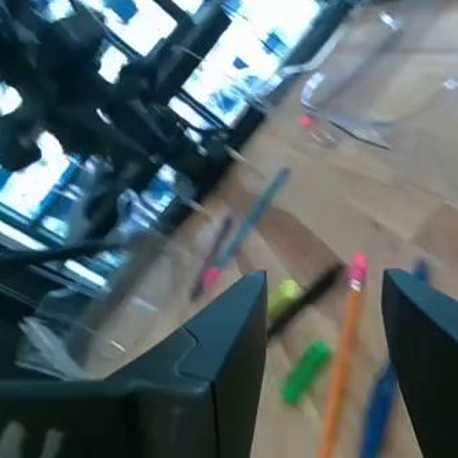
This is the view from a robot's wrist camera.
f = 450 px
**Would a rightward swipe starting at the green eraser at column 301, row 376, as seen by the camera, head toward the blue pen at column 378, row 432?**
Yes

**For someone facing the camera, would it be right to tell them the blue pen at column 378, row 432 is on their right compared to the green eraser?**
No

